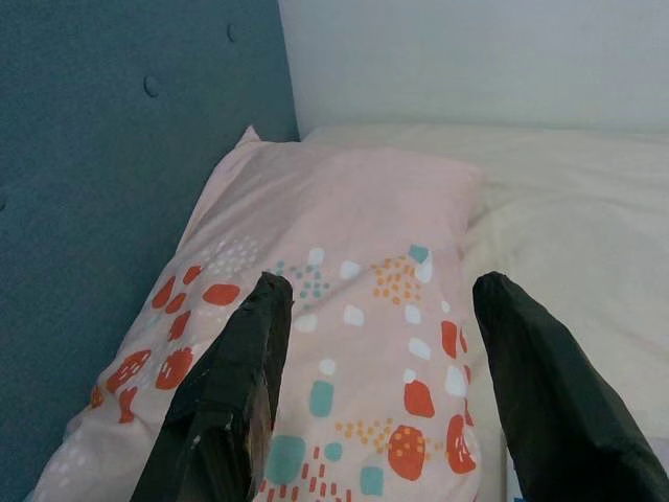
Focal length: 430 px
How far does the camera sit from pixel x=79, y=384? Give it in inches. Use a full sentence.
The camera sees pixel x=79, y=384 at a depth of 15.1 in.
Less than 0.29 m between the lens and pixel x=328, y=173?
no
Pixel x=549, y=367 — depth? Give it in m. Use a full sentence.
The depth of pixel x=549, y=367 is 0.071 m.
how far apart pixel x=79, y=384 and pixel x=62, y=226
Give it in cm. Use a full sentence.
The actual distance between pixel x=79, y=384 and pixel x=62, y=226 is close to 14.4 cm.
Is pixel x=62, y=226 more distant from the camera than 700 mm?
no
